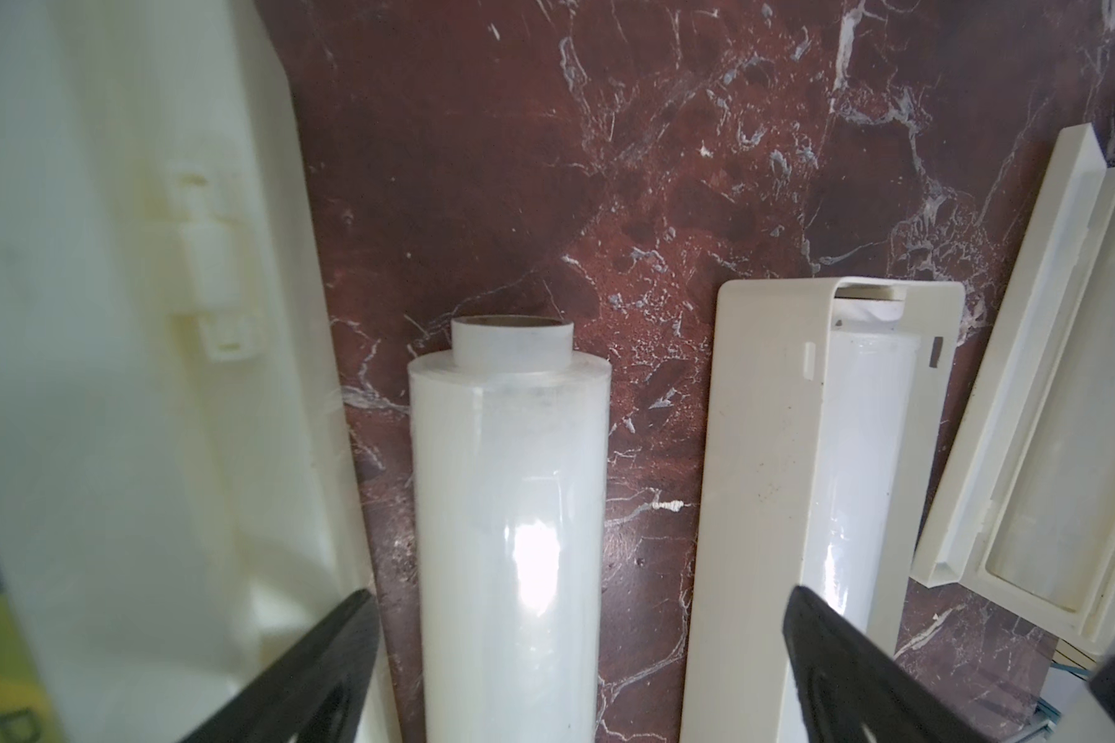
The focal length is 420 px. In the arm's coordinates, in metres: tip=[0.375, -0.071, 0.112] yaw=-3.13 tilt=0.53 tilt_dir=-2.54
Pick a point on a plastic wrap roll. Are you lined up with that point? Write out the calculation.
Plastic wrap roll: at (508, 395)
Where the gripper would land: (531, 531)
Offset right in the picture: about -0.005 m
Offset up in the picture: about 0.039 m
Picture right, in the arm's axes = (cos(yaw), sin(yaw)) = (cos(-3.13), sin(-3.13)) = (-1.000, -0.012)
Picture up, in the arm's axes = (-sin(yaw), cos(yaw)) = (0.012, -1.000)
Move = offset right * picture right + offset up * picture up = -0.005 * (-1.000, -0.012) + 0.039 * (0.012, -1.000) = (0.005, -0.039) m
Goal = tip + move = (0.375, -0.071) + (0.005, -0.039) = (0.380, -0.110) m
Length of the move = sqrt(0.005^2 + (-0.039)^2) = 0.039 m
Lined up (within 0.02 m)? 0.039 >= 0.02, so no
